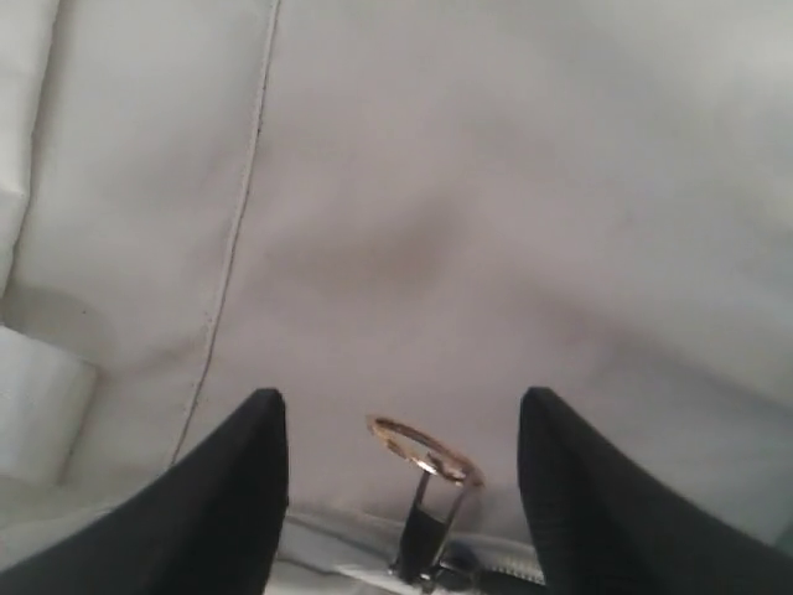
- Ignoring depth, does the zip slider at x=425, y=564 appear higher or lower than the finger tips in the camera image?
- The zip slider at x=425, y=564 is lower in the camera image.
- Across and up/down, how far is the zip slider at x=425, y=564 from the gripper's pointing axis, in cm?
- Move the gripper 0.8 cm to the right and 8.2 cm down.
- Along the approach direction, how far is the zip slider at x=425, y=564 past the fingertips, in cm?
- 4.7 cm or so.
